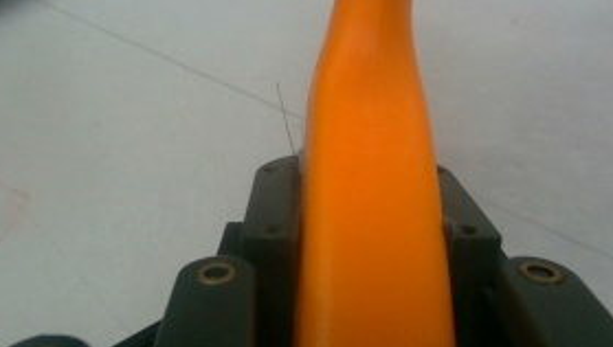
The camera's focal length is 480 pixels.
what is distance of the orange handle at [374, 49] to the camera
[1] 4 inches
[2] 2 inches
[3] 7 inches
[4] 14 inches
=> [1] 4 inches
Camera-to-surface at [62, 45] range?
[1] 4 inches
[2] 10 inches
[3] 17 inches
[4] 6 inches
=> [2] 10 inches
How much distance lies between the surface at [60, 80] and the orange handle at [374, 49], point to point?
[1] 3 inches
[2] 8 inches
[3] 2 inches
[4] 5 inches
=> [2] 8 inches
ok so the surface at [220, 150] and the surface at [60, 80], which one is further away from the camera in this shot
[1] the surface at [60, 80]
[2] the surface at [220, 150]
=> [1] the surface at [60, 80]
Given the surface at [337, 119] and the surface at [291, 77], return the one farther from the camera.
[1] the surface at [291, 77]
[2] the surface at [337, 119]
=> [1] the surface at [291, 77]
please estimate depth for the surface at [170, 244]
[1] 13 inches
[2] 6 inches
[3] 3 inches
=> [2] 6 inches
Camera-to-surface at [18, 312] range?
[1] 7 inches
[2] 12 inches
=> [1] 7 inches
